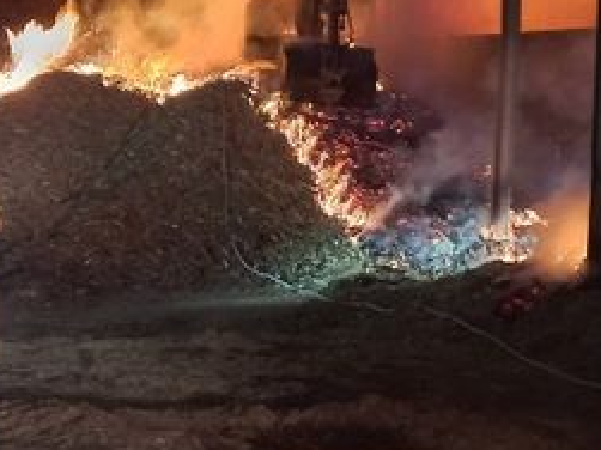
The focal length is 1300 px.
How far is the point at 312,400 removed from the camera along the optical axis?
27.6 ft

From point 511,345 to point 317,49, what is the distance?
32.7 ft

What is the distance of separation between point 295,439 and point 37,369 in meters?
2.65

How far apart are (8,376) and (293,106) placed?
10493 mm

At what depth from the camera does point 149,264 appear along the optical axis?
47.0ft

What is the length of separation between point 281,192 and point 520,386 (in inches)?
297

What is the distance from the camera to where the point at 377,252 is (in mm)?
15190

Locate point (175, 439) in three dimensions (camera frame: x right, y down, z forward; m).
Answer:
(-0.70, 1.20, 7.28)

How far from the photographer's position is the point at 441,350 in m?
10.2

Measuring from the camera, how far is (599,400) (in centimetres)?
858

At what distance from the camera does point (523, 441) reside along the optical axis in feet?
24.3

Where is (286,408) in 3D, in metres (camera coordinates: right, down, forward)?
(-0.09, 1.15, 8.17)

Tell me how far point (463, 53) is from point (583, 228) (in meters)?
9.18

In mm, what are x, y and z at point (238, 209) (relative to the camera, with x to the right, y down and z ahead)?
(-755, -187, 15670)

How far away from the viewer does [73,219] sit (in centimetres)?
1482

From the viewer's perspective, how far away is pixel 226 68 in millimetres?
22416

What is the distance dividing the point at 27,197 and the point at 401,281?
4971 millimetres

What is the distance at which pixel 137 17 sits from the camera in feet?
85.5
